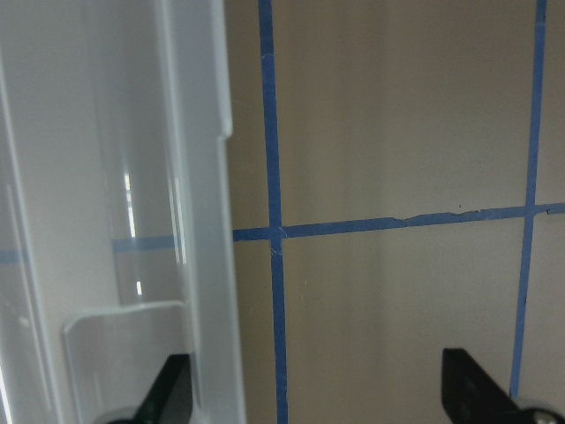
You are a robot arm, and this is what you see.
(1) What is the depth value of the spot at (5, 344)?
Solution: Roughly 0.30 m.
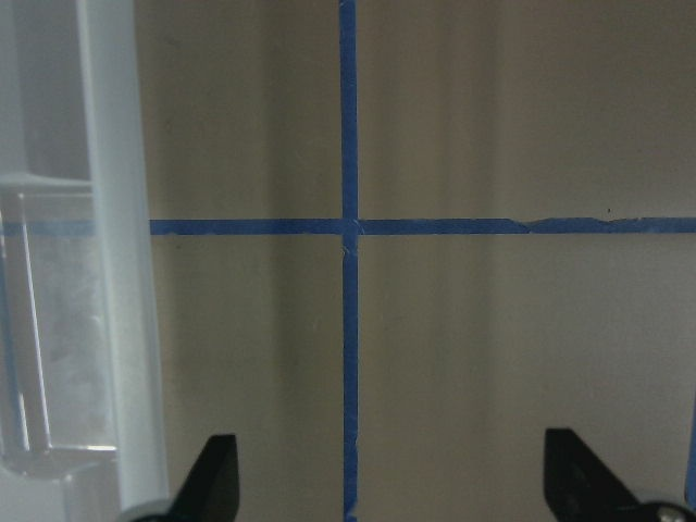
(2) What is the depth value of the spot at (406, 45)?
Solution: Roughly 0.31 m.
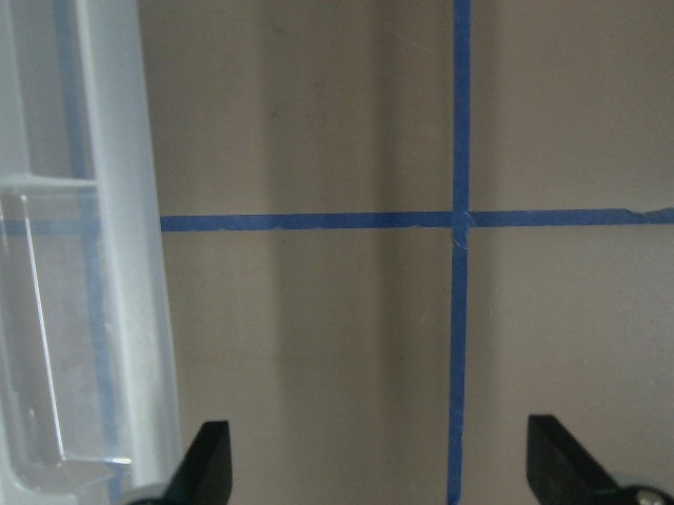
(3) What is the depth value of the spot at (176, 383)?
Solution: Roughly 0.33 m.
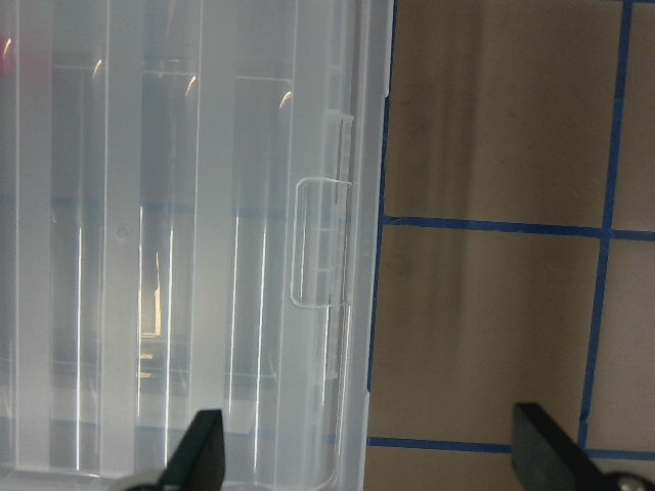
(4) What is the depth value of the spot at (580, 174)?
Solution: Roughly 0.49 m.
